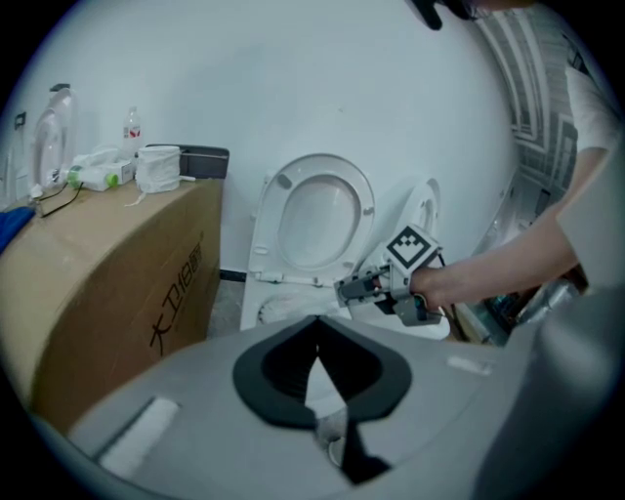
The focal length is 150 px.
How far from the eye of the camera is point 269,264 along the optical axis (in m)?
0.445

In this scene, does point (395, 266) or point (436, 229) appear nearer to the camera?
point (395, 266)

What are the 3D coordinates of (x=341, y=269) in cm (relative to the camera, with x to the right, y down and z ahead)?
(10.2, 8.9, 52.6)

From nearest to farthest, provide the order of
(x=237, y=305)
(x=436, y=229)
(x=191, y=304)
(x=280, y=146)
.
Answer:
1. (x=191, y=304)
2. (x=280, y=146)
3. (x=237, y=305)
4. (x=436, y=229)

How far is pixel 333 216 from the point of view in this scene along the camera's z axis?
0.438 metres

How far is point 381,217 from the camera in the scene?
0.859 meters

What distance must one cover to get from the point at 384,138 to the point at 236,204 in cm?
79.3

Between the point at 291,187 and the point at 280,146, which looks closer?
the point at 291,187

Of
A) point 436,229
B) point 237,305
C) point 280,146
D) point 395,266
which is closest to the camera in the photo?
point 395,266

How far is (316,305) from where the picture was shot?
54.7cm

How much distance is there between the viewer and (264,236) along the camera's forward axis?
15.53 inches

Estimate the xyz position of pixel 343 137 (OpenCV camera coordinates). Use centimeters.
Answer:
(13.5, -48.5, 57.0)

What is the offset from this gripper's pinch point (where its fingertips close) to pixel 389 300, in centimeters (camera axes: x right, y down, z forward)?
(12.9, 4.7, 13.0)

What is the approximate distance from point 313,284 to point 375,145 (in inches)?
28.21

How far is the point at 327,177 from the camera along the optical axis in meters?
0.372

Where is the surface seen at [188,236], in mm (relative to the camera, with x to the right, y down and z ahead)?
(-348, -22, 340)

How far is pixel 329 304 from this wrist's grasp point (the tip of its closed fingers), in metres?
0.445

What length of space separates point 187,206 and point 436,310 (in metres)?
0.559

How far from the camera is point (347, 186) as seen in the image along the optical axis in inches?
15.64

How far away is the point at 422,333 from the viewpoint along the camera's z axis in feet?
1.797

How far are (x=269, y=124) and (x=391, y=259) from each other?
64.6 centimetres

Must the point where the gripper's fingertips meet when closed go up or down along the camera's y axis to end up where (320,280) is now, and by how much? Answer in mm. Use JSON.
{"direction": "down", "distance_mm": 80}

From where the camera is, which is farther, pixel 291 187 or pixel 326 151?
pixel 326 151

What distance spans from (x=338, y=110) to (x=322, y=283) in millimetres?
728

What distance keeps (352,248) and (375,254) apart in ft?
1.582

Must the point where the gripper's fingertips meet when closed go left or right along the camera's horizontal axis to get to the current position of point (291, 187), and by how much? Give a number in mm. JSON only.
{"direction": "left", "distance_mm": 63}

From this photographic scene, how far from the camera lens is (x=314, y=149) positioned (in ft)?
1.898
